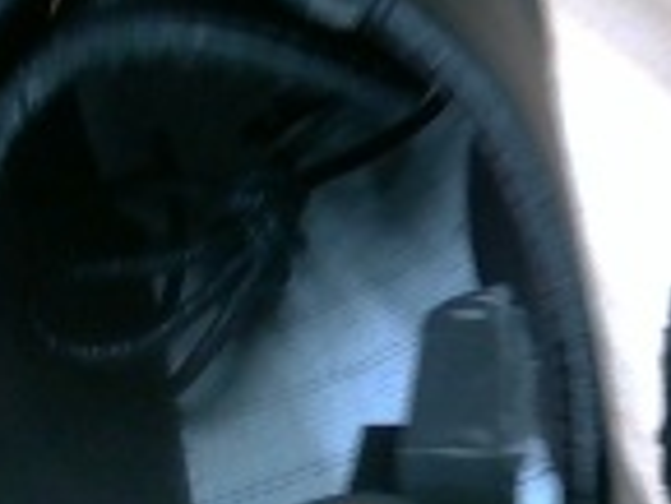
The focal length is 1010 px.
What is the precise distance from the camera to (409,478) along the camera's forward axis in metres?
0.074

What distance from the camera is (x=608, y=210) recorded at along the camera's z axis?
190mm

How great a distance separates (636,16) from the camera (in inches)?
8.16

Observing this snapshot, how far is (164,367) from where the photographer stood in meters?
0.197

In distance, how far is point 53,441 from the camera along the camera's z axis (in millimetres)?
170

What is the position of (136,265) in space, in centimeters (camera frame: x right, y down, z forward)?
(-3.5, 0.3, 19.1)

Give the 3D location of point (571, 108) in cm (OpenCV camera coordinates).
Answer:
(4.9, -2.9, 20.3)

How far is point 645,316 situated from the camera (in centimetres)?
17.8

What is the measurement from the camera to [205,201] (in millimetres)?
197

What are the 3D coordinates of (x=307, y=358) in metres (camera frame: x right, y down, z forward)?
(-0.004, 0.021, 0.196)

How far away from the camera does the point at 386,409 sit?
7.38 inches

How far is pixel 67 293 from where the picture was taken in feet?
0.581
